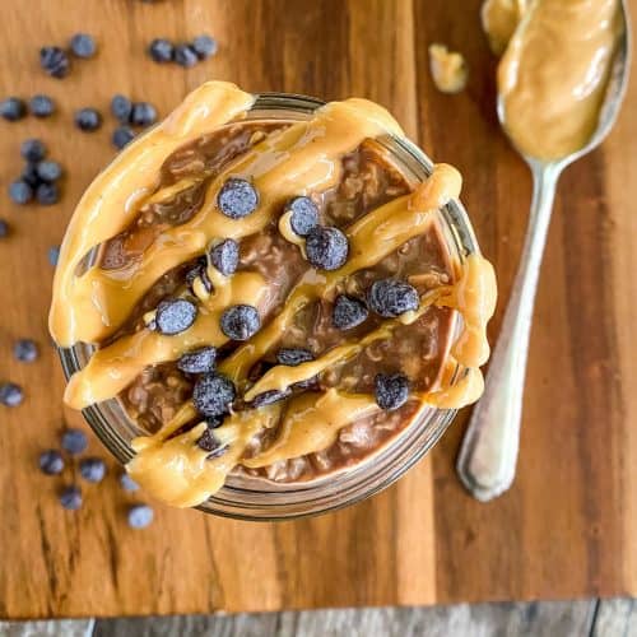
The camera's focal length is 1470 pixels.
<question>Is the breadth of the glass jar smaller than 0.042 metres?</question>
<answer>no</answer>
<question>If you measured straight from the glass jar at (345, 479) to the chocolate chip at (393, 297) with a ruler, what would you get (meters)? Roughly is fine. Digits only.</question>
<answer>0.06</answer>
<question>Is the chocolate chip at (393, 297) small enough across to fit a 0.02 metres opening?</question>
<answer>yes</answer>
